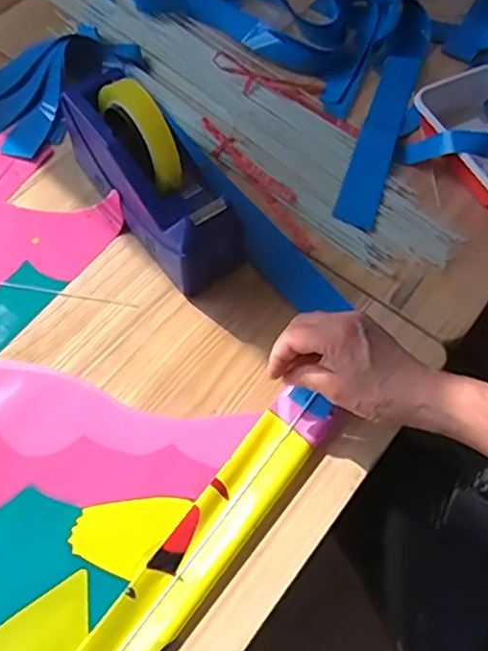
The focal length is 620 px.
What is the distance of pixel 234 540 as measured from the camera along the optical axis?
48.2 centimetres

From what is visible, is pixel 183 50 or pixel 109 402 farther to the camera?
pixel 183 50

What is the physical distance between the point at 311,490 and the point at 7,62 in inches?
23.08

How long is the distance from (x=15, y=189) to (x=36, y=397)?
0.748 feet

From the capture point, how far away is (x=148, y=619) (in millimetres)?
451

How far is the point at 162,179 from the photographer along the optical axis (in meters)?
0.539

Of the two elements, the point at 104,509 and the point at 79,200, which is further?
the point at 79,200

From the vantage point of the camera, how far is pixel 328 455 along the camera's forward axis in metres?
0.513

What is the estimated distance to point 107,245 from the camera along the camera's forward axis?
0.603 m

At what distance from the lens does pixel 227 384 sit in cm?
53.9

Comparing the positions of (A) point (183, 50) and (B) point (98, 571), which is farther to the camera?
(A) point (183, 50)

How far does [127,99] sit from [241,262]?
176 mm

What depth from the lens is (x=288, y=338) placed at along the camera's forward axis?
459mm

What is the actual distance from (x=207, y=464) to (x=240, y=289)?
0.170 m

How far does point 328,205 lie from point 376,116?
139 mm

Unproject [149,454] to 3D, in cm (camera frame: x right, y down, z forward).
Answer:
(-7.7, 10.6, 51.0)

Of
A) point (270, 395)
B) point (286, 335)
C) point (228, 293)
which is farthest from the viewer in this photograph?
point (228, 293)

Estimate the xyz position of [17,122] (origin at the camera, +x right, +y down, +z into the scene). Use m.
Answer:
(-0.244, -0.219, 0.676)

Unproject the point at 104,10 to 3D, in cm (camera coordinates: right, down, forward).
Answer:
(-17.0, -38.4, 75.9)

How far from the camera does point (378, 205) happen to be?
2.057ft

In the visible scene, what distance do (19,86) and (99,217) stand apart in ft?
0.686

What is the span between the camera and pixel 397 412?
415 millimetres

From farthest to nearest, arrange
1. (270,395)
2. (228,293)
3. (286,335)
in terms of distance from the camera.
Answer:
(228,293), (270,395), (286,335)
